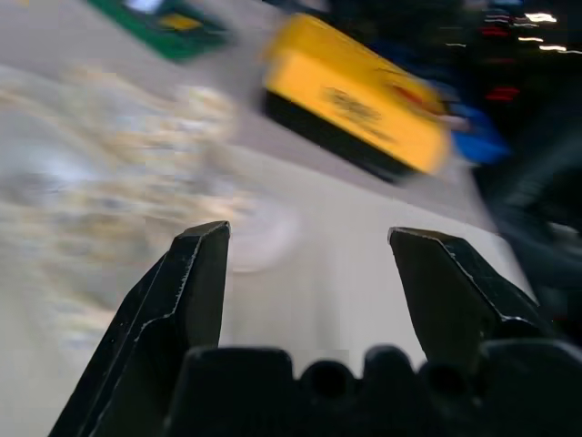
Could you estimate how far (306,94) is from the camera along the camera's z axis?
34.5cm

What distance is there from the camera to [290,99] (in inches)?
13.81

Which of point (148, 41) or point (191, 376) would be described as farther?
point (148, 41)

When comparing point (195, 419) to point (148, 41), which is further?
point (148, 41)

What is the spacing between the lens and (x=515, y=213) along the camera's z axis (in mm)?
810

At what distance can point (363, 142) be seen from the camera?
0.375 meters

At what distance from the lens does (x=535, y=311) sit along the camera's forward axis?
0.063 m

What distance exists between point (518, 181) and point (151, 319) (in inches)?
36.65

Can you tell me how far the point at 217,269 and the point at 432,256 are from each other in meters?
0.051

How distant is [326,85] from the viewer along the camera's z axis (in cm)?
33.9

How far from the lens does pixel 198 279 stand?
7.2cm

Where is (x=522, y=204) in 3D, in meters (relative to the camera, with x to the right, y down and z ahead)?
(0.539, -0.033, 0.814)

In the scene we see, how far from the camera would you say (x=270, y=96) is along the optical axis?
35.7cm

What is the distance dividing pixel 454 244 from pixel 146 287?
6.4cm

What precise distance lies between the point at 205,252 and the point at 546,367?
2.52 inches

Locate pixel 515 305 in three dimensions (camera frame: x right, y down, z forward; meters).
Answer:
(0.040, 0.015, 0.063)

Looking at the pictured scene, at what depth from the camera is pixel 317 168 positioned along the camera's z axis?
365 millimetres

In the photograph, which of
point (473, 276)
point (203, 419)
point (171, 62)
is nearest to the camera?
point (203, 419)

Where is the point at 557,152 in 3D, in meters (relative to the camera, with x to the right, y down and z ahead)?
(0.574, -0.141, 0.752)

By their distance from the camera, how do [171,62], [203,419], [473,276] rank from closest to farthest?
[203,419], [473,276], [171,62]

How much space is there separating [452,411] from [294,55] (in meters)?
0.325

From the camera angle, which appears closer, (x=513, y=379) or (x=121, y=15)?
(x=513, y=379)

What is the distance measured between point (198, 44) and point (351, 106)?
0.199m
